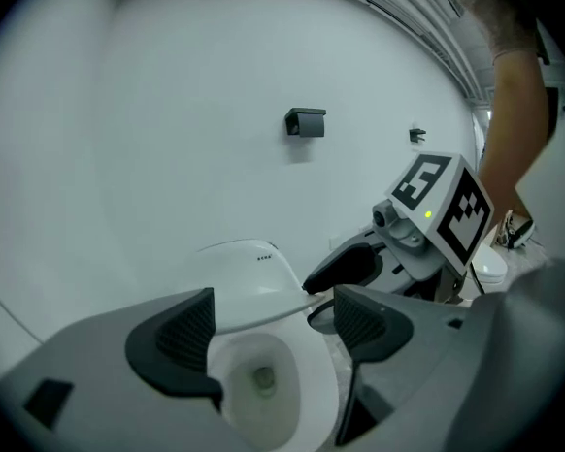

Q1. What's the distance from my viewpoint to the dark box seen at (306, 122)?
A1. The depth is 0.562 metres.

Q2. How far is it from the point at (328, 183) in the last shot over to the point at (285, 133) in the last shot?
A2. Around 0.360 metres, point to point.

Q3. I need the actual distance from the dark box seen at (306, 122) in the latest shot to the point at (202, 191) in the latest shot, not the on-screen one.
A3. 0.575 metres or so.

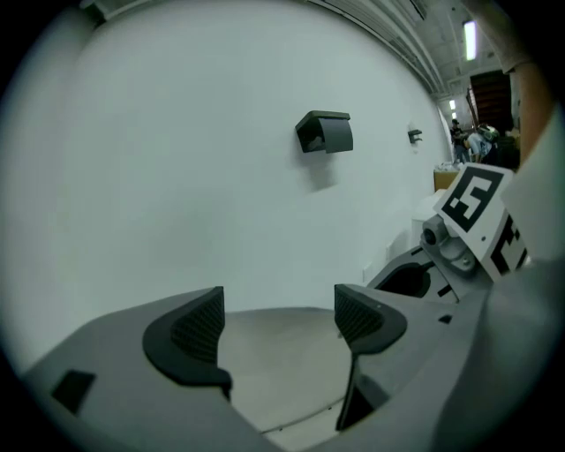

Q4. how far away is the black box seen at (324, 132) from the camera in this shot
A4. I'd estimate 0.334 metres.

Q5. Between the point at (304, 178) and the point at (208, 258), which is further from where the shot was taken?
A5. The point at (304, 178) is further away.

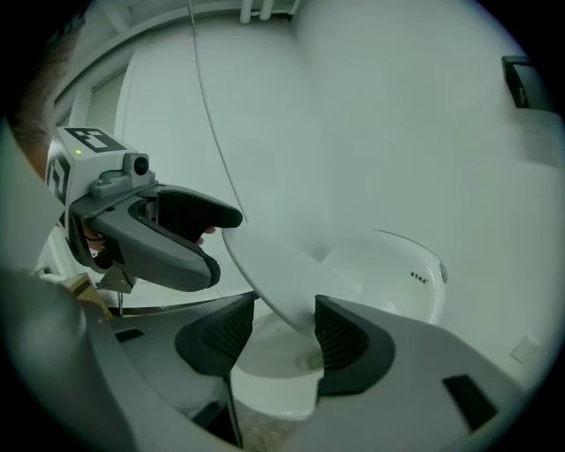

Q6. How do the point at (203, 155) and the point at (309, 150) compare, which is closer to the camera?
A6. Pretty sure it's the point at (203, 155).

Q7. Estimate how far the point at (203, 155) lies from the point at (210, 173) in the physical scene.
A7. Best guess: 0.129 metres.

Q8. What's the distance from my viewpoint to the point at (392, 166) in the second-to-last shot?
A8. The camera is 0.632 metres from the point at (392, 166) in the second-to-last shot.

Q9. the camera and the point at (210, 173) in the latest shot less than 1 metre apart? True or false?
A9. true

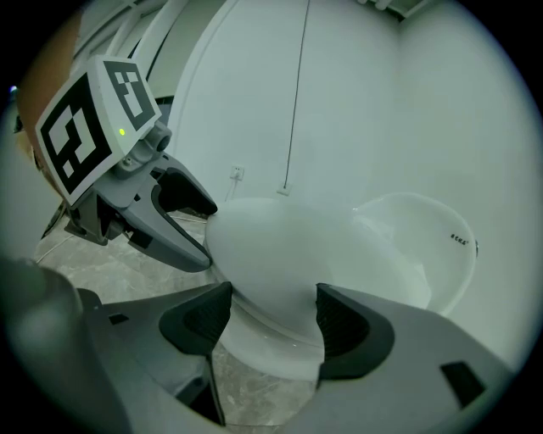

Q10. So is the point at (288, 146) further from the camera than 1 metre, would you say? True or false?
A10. false

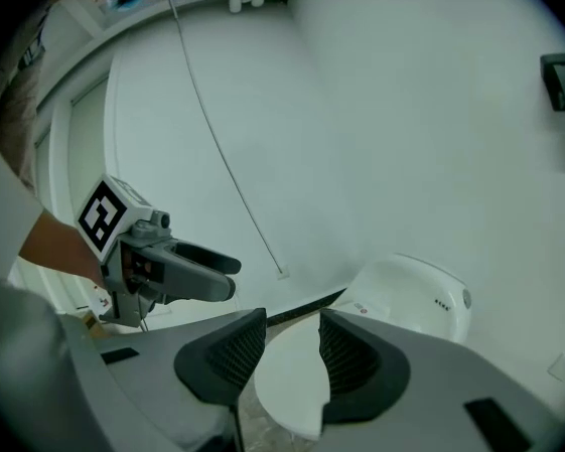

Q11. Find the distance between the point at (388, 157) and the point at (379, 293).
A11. Roughly 0.617 metres in a straight line.

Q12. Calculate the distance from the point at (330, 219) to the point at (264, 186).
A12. About 0.489 metres, straight-line.

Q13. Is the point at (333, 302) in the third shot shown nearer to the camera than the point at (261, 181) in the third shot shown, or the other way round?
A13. The point at (333, 302) in the third shot shown is closer to the camera.

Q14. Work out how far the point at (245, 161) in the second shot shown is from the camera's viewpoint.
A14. 0.375 metres.

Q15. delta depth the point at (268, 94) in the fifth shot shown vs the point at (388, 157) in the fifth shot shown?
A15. About 0.221 metres.

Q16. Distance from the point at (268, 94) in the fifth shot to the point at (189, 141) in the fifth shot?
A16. It comes to 0.582 metres.

